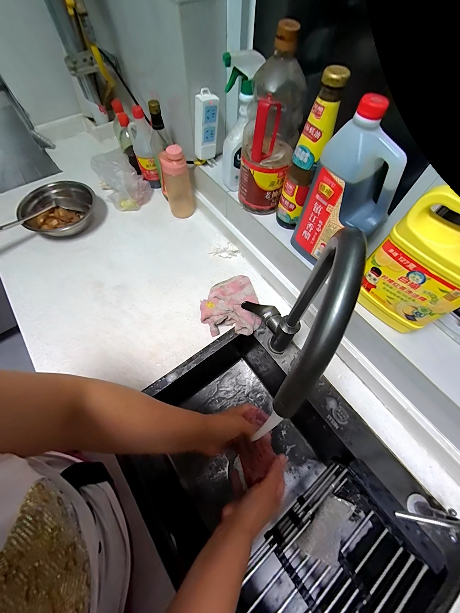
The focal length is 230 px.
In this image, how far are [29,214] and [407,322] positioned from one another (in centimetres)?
99.4

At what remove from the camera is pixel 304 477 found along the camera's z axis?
0.617 m

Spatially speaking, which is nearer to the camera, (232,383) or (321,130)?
(321,130)

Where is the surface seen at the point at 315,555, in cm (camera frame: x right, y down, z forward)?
(16.8, 48.8, 45.5)

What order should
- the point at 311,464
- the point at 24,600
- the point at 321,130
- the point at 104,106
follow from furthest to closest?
1. the point at 104,106
2. the point at 311,464
3. the point at 321,130
4. the point at 24,600

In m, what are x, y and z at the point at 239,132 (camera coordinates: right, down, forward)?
(0.022, -0.398, 0.532)

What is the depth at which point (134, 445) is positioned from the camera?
0.317 metres

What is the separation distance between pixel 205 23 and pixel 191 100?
133mm

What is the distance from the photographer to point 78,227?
0.689m

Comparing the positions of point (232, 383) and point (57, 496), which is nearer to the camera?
point (57, 496)

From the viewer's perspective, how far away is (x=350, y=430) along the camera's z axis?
49.2 centimetres

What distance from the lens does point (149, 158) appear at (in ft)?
2.520

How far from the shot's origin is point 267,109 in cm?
42.1

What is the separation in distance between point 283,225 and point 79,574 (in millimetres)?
632

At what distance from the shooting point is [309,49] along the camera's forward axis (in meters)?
0.510

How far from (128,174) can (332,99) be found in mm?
629

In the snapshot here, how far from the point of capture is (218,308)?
0.560 meters

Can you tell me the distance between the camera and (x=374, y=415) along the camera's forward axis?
51.1cm

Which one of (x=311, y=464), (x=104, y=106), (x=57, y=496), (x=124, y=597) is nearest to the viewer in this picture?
(x=57, y=496)

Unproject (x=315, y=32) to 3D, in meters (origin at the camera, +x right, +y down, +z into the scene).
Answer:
(0.184, -0.591, 0.501)

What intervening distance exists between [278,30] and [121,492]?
814 mm

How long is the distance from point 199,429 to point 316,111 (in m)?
0.546

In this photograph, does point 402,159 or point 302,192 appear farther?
point 302,192
